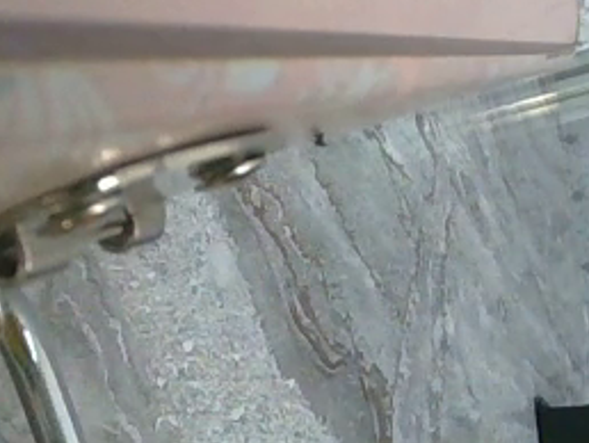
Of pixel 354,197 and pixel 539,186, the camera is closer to pixel 354,197.
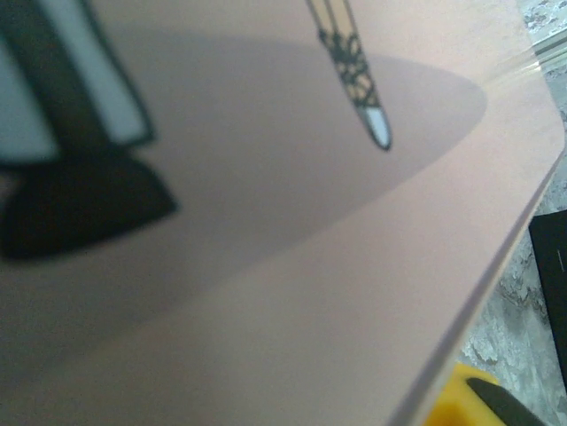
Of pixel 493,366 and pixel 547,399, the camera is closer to pixel 493,366.
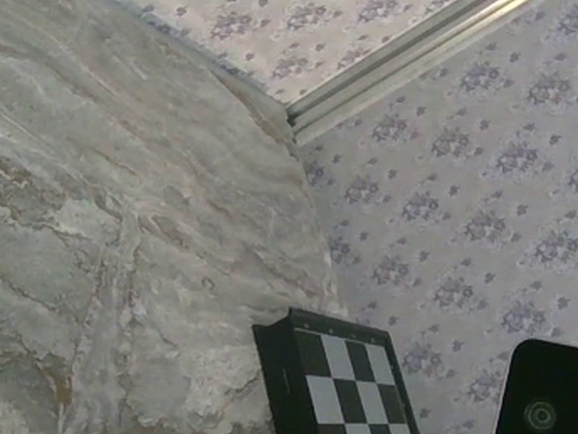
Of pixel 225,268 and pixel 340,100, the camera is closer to pixel 225,268.
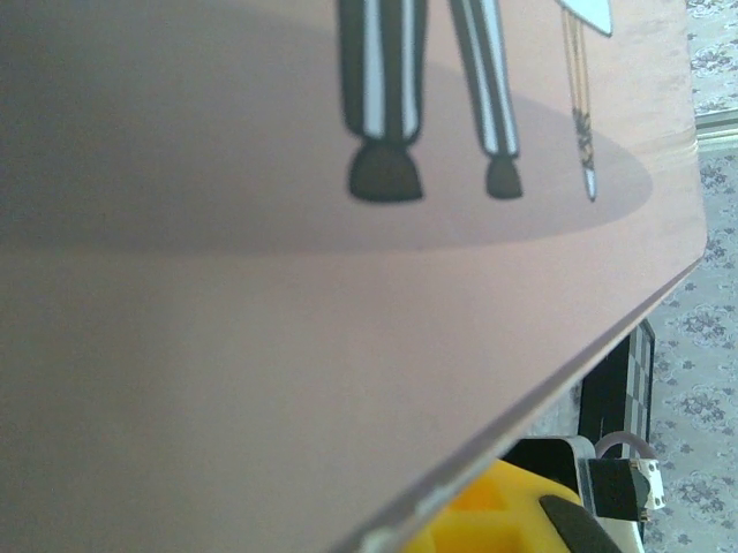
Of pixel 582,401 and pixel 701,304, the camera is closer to pixel 582,401.
